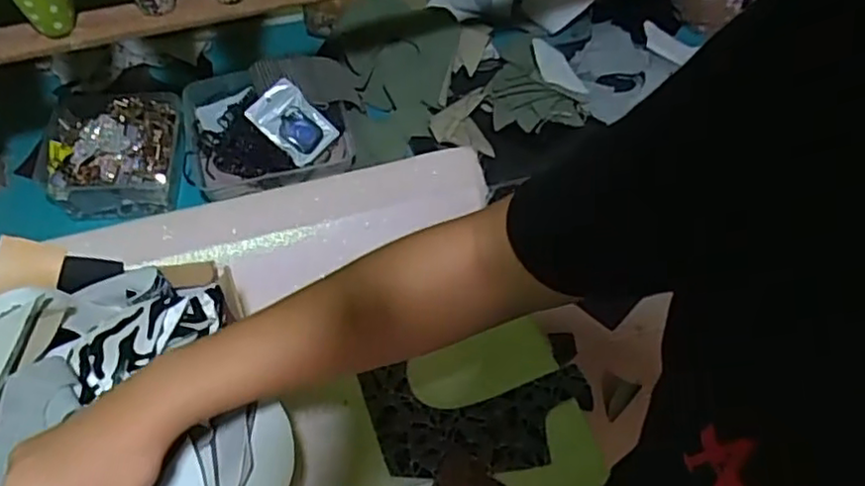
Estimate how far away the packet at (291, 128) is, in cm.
81.8
